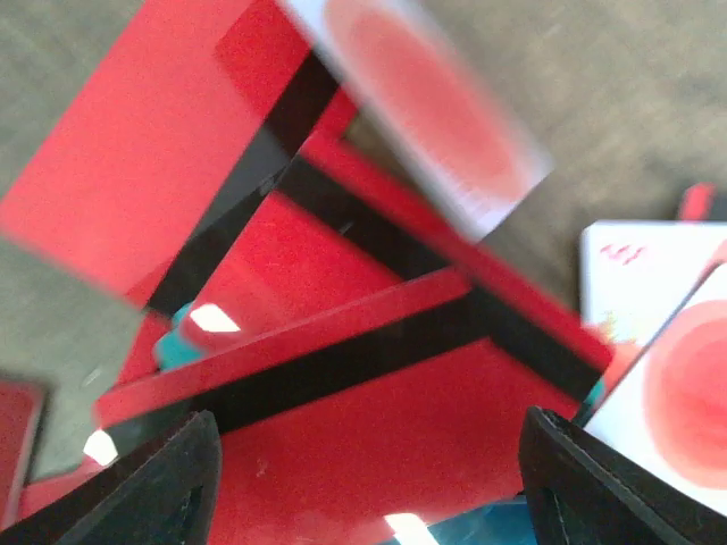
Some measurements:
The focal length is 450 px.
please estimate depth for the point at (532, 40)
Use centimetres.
12 cm.
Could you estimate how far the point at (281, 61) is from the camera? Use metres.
0.11 m.
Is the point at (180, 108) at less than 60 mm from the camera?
No.
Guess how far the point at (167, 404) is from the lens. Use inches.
4 in.
